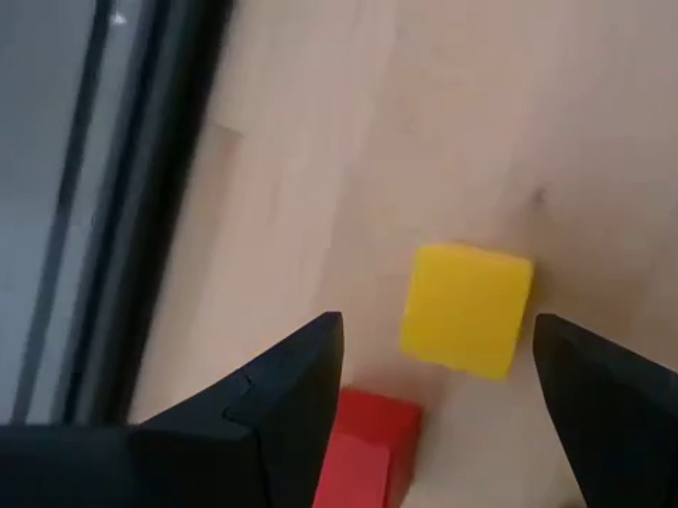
Q1. On the image's horizontal axis, does the yellow cube @ (469, 311) fall left or right of the red block @ (366, 450)? Answer in JSON.
A1. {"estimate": "right"}

Q2. Compared with 0.04 meters, is the yellow cube @ (469, 311) narrower? Answer in JSON.
A2. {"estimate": true}

Q3. Tell me if the yellow cube @ (469, 311) is up or down from the red block @ (366, 450) in this photo. Answer in JSON.
A3. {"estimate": "up"}

